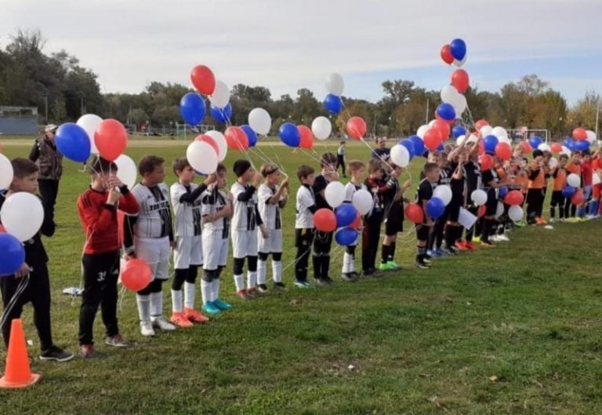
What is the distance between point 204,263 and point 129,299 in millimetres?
1358

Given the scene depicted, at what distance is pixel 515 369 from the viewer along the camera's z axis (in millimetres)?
5078

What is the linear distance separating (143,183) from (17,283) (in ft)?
5.18

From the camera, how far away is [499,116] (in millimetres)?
67938

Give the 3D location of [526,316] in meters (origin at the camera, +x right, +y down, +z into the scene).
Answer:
(2.62, 1.27, 6.69)

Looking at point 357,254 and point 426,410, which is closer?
point 426,410

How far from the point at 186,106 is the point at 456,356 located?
3.97 m

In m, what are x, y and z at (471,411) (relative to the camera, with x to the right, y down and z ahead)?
(1.28, 1.53, 4.32)

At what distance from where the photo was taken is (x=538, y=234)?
12.9 m

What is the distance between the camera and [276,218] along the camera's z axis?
7820 millimetres

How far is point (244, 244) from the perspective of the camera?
23.9 feet

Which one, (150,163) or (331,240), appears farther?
(331,240)

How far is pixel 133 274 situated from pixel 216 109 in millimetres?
2751

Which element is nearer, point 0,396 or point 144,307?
point 0,396

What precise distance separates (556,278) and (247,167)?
504 centimetres

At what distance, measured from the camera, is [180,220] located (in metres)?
6.41

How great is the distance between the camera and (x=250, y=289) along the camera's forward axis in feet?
24.8

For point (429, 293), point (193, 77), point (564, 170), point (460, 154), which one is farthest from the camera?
point (564, 170)

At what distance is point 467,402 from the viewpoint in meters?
4.46

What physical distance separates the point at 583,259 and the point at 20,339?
9227 millimetres

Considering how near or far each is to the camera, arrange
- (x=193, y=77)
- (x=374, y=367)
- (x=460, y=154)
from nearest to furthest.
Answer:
(x=374, y=367), (x=193, y=77), (x=460, y=154)

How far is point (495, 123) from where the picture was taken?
64.3 m

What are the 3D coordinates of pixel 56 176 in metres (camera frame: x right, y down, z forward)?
(-4.61, -0.58, 10.82)
